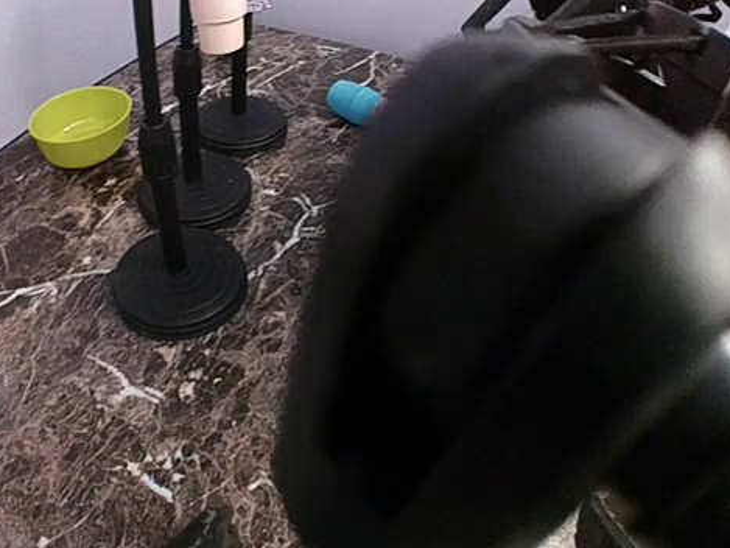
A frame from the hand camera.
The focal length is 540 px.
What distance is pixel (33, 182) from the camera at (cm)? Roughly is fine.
47 cm

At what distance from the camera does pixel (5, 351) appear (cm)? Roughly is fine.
34 cm

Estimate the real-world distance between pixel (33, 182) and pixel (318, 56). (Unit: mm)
438 mm

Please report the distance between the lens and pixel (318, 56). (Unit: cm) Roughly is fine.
73 cm

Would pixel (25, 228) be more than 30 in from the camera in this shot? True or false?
False

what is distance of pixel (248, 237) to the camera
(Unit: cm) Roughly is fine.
46 cm

